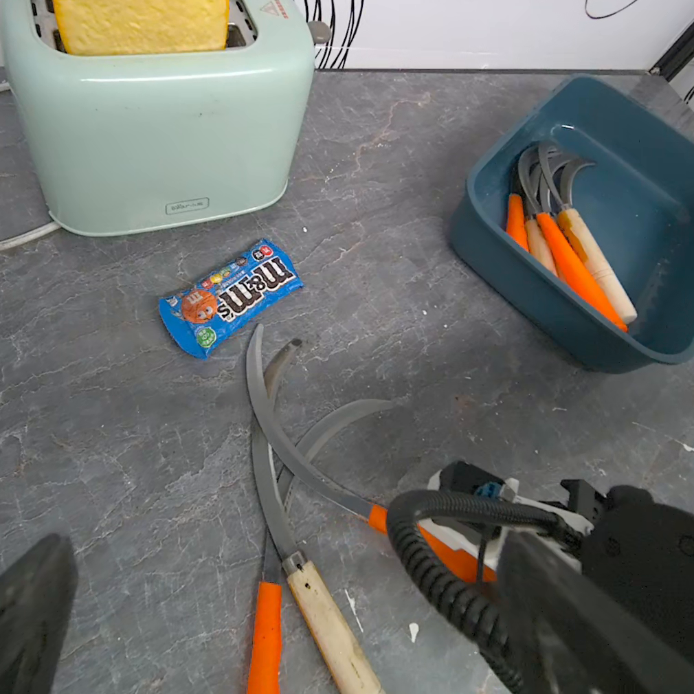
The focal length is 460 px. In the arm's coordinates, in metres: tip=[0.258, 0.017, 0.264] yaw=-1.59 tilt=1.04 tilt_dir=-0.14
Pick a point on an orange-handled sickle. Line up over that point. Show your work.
Orange-handled sickle: pixel (265, 635)
Going straight down, the gripper lands at: (211, 579)
Error right in the picture ≈ 0.036 m
Error up in the picture ≈ -0.029 m
Picture right, in the arm's axes = (cos(yaw), sin(yaw)) = (cos(-1.59), sin(-1.59)) = (-0.019, -1.000)
Picture up, in the arm's axes = (-sin(yaw), cos(yaw)) = (1.000, -0.019)
Move = error right * picture right + error up * picture up = 0.036 * (-0.019, -1.000) + (-0.029) * (1.000, -0.019) = (-0.030, -0.035) m
Goal = tip + move = (0.258, 0.017) + (-0.030, -0.035) = (0.228, -0.018) m
Length of the move = sqrt((-0.030)^2 + (-0.035)^2) = 0.046 m
Lined up before moving (within 0.02 m)? 0.046 >= 0.02, so no
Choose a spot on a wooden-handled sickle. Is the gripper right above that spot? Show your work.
Wooden-handled sickle: pixel (325, 620)
Going straight down, the gripper lands at: (211, 579)
Error right in the picture ≈ 0.073 m
Error up in the picture ≈ -0.022 m
Picture right, in the arm's axes = (cos(yaw), sin(yaw)) = (cos(-1.59), sin(-1.59)) = (-0.019, -1.000)
Picture up, in the arm's axes = (-sin(yaw), cos(yaw)) = (1.000, -0.019)
Move = error right * picture right + error up * picture up = 0.073 * (-0.019, -1.000) + (-0.022) * (1.000, -0.019) = (-0.023, -0.073) m
Goal = tip + move = (0.258, 0.017) + (-0.023, -0.073) = (0.235, -0.056) m
Length of the move = sqrt((-0.023)^2 + (-0.073)^2) = 0.077 m
Lined up (within 0.02 m)? 0.077 >= 0.02, so no
